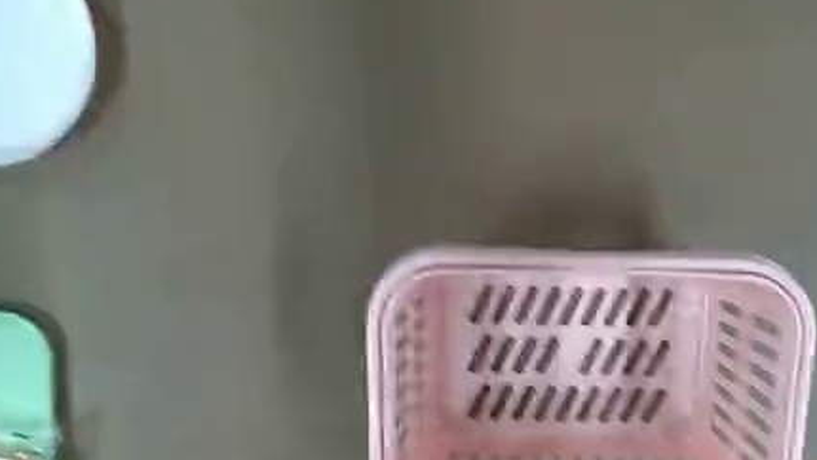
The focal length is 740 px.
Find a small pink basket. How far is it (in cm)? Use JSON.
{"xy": [578, 405], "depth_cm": 61.6}
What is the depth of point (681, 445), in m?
0.608
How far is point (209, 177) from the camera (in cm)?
57.9
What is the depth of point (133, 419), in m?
0.621
